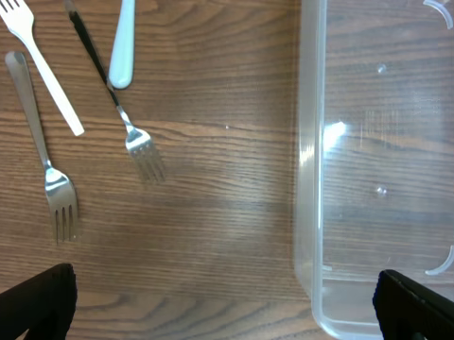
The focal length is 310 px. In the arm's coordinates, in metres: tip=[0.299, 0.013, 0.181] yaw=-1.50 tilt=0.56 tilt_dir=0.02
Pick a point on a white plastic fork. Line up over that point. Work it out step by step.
White plastic fork: at (23, 25)
Where the gripper would land: (219, 229)
Offset right in the image ≈ -0.192 m
Offset up in the image ≈ 0.194 m
Image right, in the arm's axes = (cos(yaw), sin(yaw)) = (cos(-1.50), sin(-1.50)) = (0.071, -0.997)
Image up, in the arm's axes = (-sin(yaw), cos(yaw)) = (0.997, 0.071)
Move = offset right × image right + offset up × image up = -0.192 × (0.071, -0.997) + 0.194 × (0.997, 0.071) = (0.180, 0.205) m
Target = tip + move = (0.299, 0.013) + (0.180, 0.205) = (0.479, 0.218) m
Distance to move = √(0.180² + 0.205²) = 0.273 m
Already lined up (within 0.02 m)? 0.273 ≥ 0.02, so no
